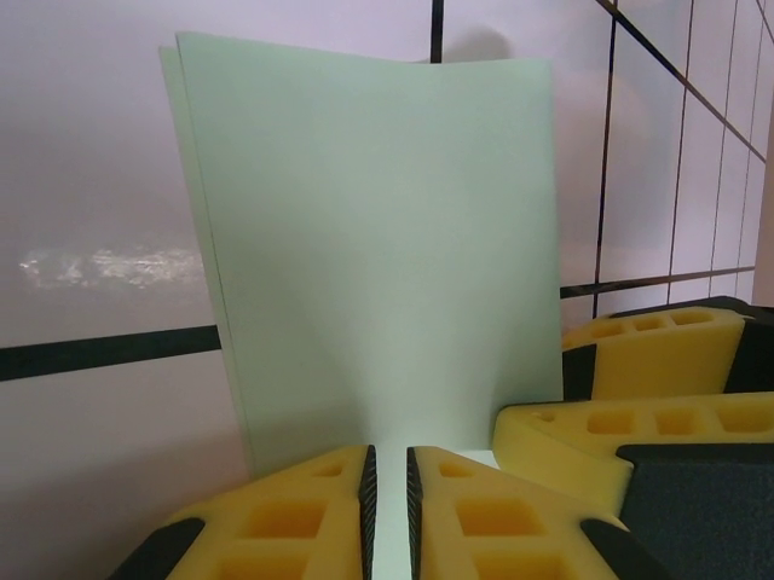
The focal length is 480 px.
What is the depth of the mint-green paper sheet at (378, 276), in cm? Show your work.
Physical size: about 8.1 cm
Opposite edges: (355, 57), (397, 447)
Size in the image = sqrt((397 - 355)^2 + (447 - 57)^2) = 392 px
Distance from the camera = focal length * physical size / size in the image = 480 * 8.1 / 392 = 9.9 cm
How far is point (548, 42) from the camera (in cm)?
13.9
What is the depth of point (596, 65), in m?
0.16
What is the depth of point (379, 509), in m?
0.10
